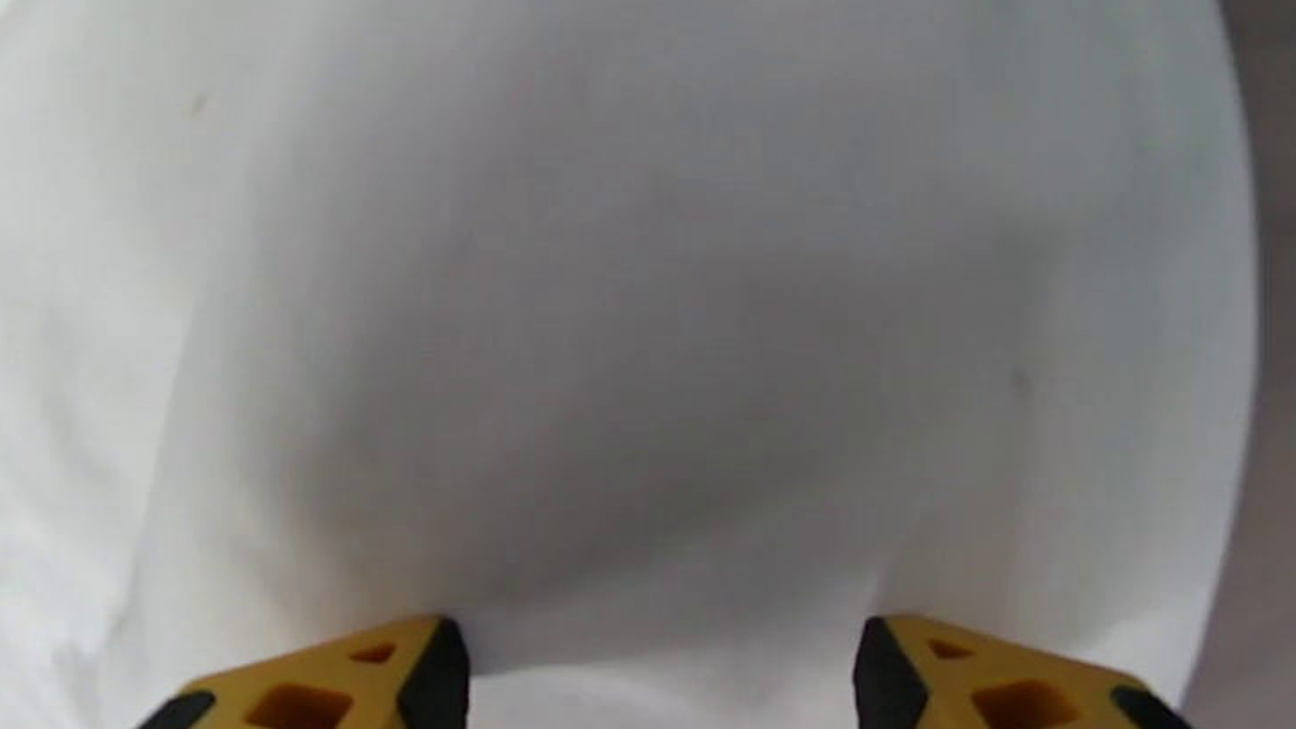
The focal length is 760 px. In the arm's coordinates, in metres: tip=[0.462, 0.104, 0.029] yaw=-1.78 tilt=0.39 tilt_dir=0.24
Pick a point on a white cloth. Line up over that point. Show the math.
White cloth: at (585, 212)
Going straight down, the gripper lands at: (704, 625)
Gap right in the picture ≈ -0.015 m
Gap up in the picture ≈ 0.057 m
Picture right, in the arm's axes = (cos(yaw), sin(yaw)) = (cos(-1.78), sin(-1.78)) = (-0.208, -0.978)
Picture up, in the arm's axes = (-sin(yaw), cos(yaw)) = (0.978, -0.208)
Move = gap right · picture right + gap up · picture up = -0.015 · (-0.208, -0.978) + 0.057 · (0.978, -0.208) = (0.059, 0.003) m
Target = tip + move = (0.462, 0.104) + (0.059, 0.003) = (0.521, 0.107) m
Distance to move = √(0.059² + 0.003²) = 0.059 m
Lined up before the move (within 0.02 m)? 0.059 ≥ 0.02, so no
